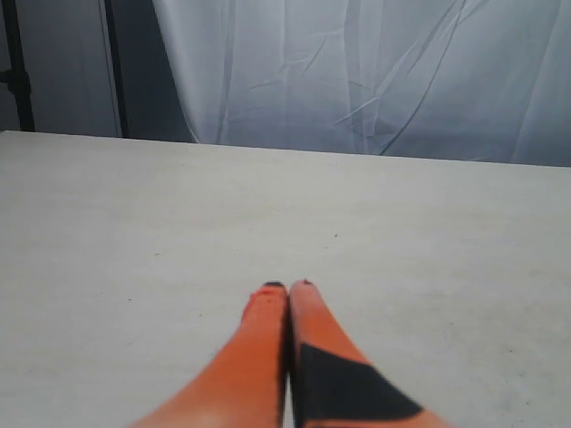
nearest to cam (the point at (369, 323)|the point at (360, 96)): point at (369, 323)
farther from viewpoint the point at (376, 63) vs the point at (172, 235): point at (376, 63)
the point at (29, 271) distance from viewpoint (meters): 0.406
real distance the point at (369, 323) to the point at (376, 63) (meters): 0.456
